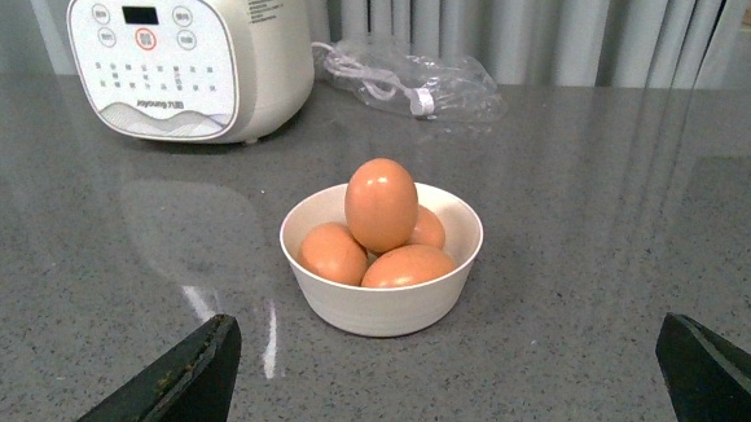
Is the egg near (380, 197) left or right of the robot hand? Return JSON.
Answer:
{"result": "left"}
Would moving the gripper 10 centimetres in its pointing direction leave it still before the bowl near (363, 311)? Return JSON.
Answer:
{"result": true}
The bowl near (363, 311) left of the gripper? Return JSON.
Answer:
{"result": true}
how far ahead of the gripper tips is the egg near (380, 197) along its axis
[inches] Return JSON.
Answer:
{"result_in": 6.9}
